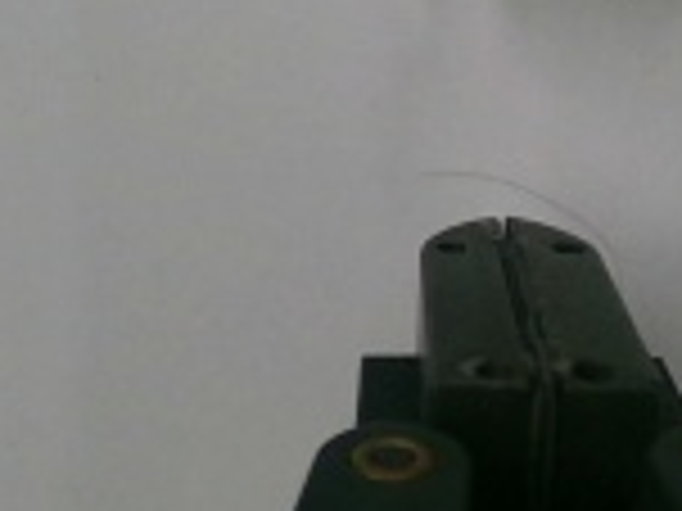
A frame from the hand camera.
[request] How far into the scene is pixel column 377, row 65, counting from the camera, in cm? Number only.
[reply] 14.0
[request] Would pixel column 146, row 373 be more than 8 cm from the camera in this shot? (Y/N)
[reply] Y.
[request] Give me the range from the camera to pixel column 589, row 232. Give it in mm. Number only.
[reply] 123
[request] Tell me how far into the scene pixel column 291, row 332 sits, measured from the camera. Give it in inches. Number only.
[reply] 5.3
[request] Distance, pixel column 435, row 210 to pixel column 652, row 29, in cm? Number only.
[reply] 3.8
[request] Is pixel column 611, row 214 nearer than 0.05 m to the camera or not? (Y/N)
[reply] N.
